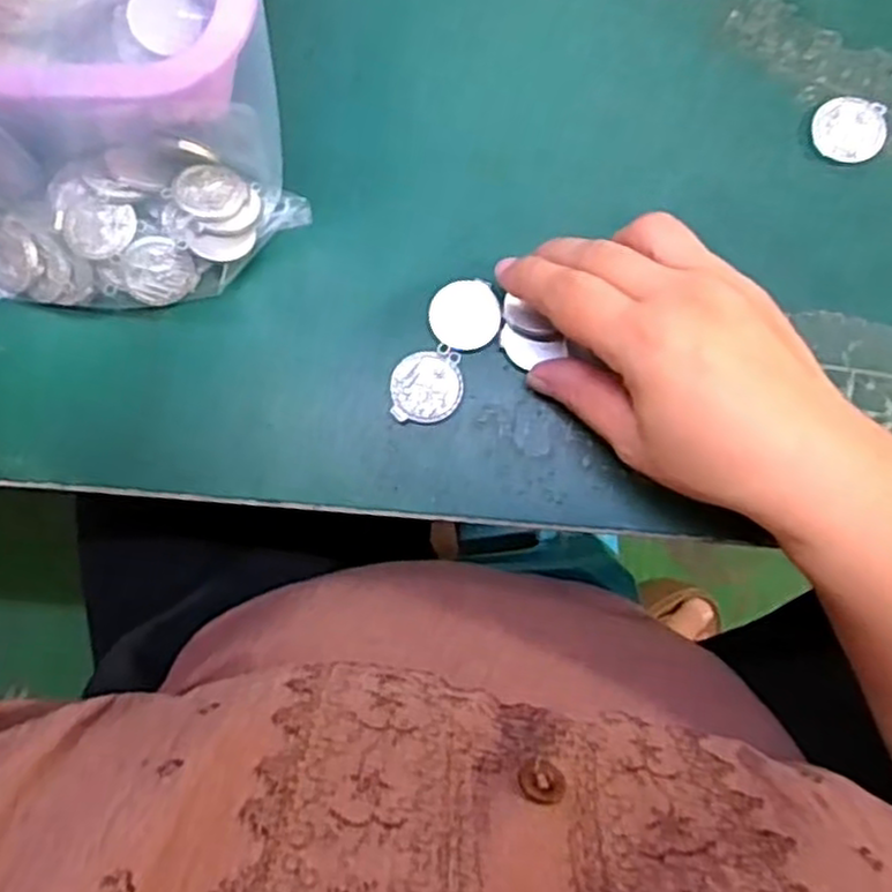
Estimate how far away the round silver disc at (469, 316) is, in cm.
33.5
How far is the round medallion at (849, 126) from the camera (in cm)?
34.3
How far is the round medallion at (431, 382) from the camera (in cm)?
33.1
